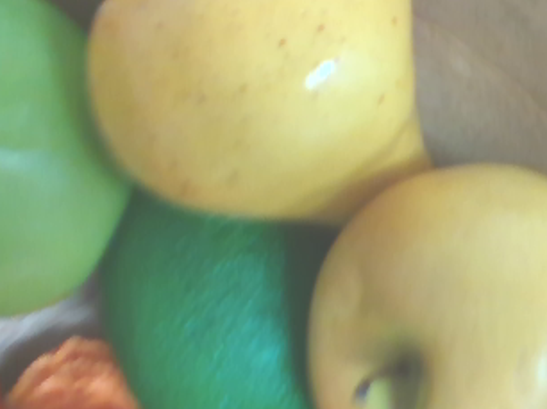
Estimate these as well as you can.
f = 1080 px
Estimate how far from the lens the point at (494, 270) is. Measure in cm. 22.0
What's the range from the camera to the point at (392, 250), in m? 0.234
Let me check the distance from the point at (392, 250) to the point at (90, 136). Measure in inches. 3.0
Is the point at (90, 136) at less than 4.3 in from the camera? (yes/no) no
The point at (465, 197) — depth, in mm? 233
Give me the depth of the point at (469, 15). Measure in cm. 26.8
